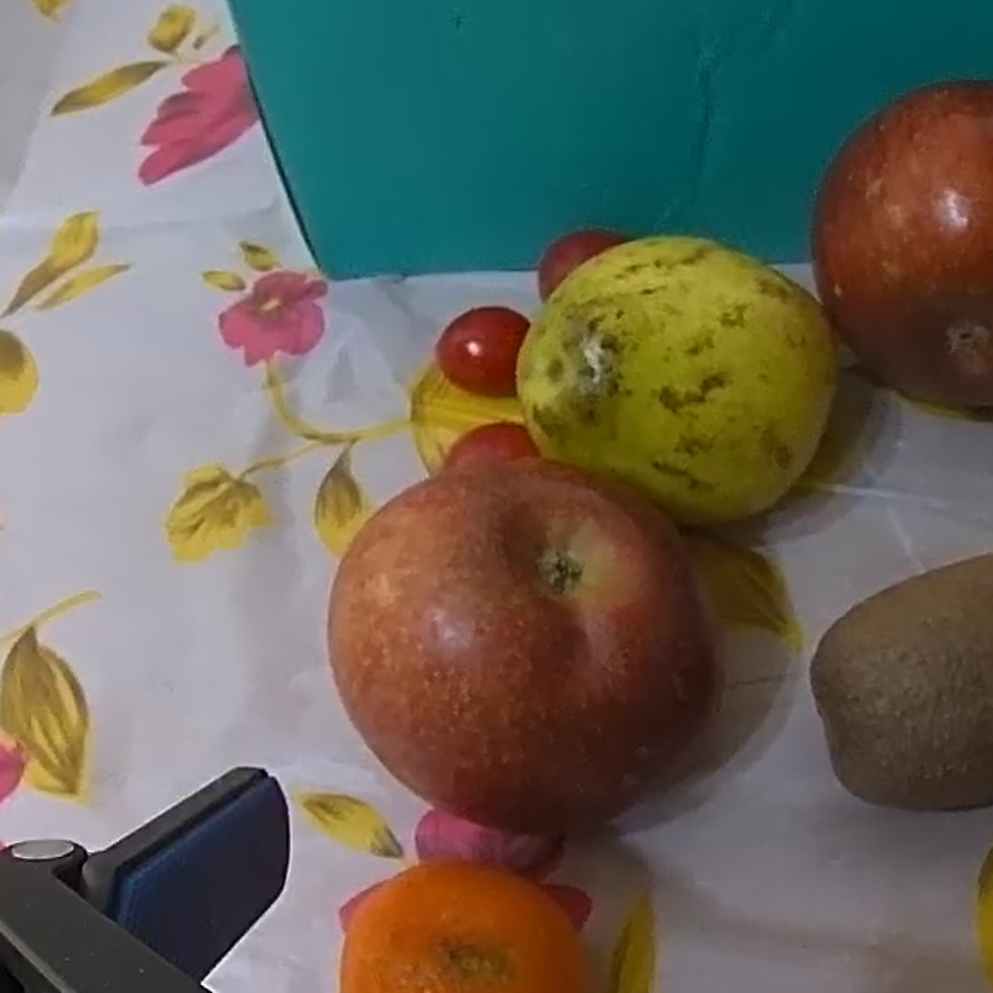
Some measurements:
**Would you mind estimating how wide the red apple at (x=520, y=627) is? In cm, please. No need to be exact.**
Just about 6cm.

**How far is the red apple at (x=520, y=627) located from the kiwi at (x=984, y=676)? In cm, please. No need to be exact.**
Around 8cm, point to point.

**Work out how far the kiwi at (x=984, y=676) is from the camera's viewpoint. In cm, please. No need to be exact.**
19cm.

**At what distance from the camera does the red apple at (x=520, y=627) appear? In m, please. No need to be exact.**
0.18m or so.

